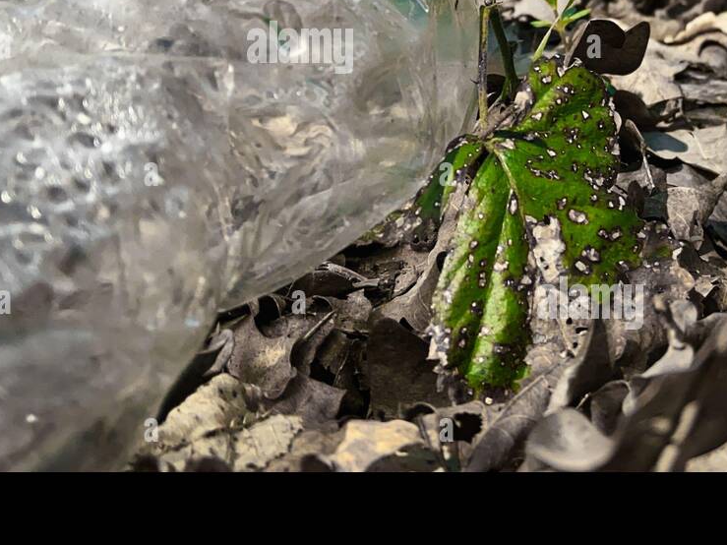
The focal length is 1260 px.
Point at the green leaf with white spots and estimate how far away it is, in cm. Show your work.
Position in the image: (530, 222)
Edge pixels: (466, 383), (589, 71)
Size in the image = sqrt((589 - 466)**2 + (383 - 71)**2) = 335 px
Physical size ~ 5.9 cm
Depth = focal length * physical size / size in the image = 1260 * 5.9 / 335 = 22.2 cm
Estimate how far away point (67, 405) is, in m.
0.20
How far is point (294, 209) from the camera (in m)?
0.23
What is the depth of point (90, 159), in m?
0.21
